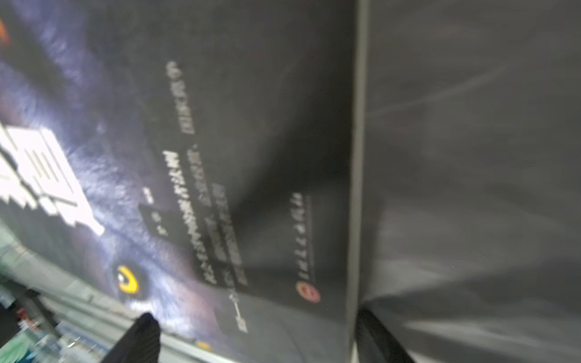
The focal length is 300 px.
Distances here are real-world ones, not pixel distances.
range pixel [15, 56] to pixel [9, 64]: 0.6 centimetres
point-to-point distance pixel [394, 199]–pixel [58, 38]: 8.4 centimetres
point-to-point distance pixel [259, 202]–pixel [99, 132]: 4.9 centimetres
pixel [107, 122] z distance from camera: 7.5 centimetres
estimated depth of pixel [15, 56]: 7.3 centimetres
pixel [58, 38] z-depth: 6.4 centimetres
